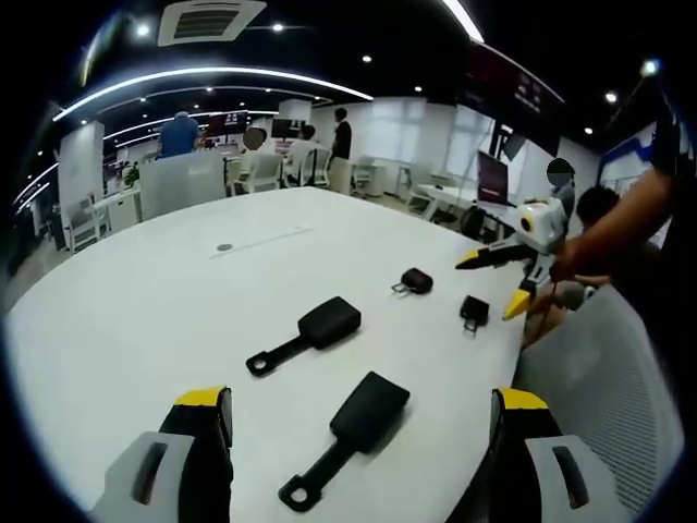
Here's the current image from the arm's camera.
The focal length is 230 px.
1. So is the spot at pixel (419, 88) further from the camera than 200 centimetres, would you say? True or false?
true
